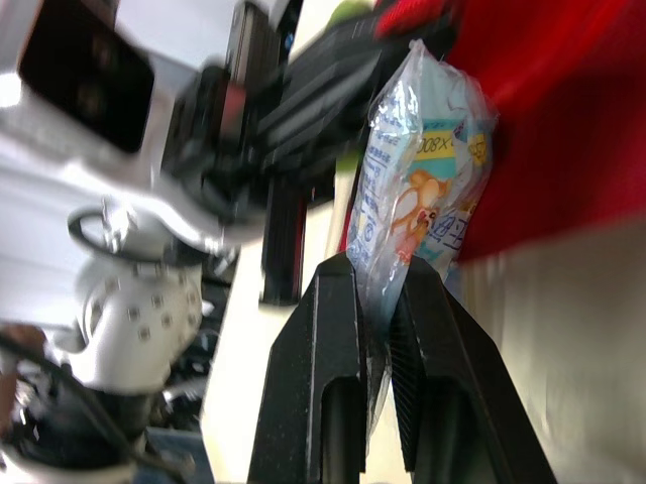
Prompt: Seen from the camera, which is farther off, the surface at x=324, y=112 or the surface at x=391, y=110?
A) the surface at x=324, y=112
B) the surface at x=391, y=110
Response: A) the surface at x=324, y=112

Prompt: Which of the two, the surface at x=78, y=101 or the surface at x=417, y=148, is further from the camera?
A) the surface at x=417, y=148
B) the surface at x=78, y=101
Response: B) the surface at x=78, y=101

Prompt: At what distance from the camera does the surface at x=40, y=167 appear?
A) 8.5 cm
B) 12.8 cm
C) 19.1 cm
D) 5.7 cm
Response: B) 12.8 cm

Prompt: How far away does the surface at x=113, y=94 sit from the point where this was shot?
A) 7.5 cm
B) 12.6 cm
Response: B) 12.6 cm

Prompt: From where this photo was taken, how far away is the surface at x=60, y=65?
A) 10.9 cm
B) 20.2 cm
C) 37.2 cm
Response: A) 10.9 cm

